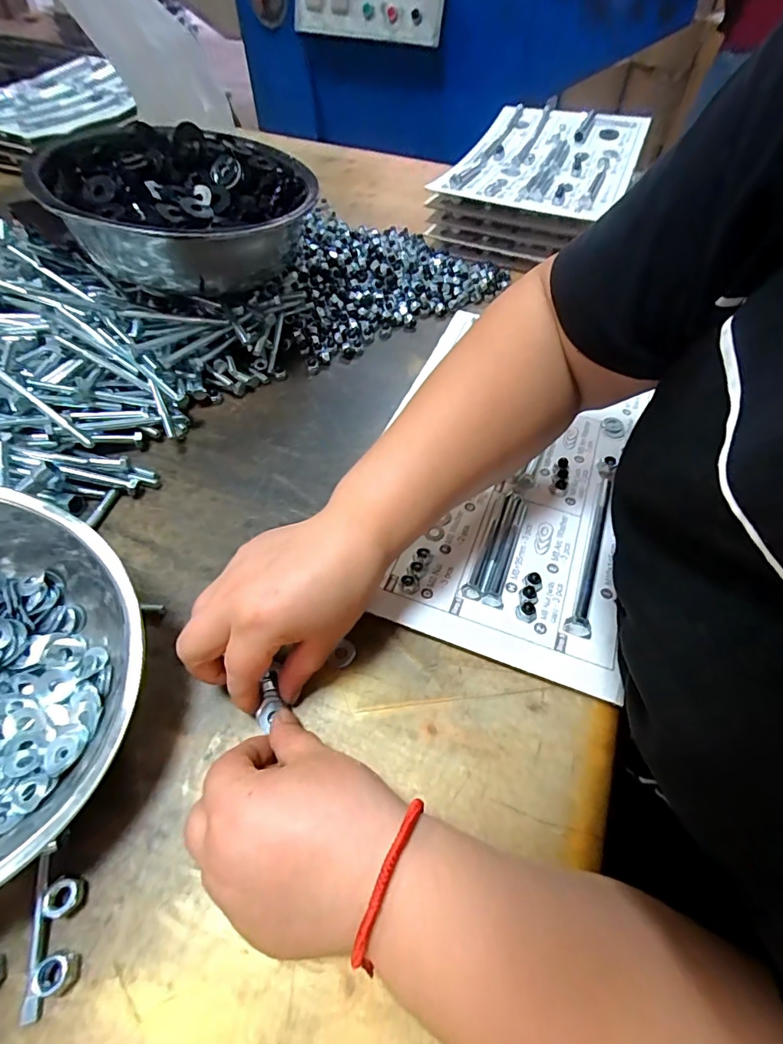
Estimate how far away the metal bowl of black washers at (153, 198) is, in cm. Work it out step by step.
Edges: (21, 170), (299, 240)
Real span ≈ 28.3 cm
Span in the image = sqrt((299 - 21)^2 + (240 - 170)^2) = 287 px
Focal length ≈ 480 px
Distance from the camera = focal length * real span / span in the image = 480 * 28.3 / 287 = 47.3 cm
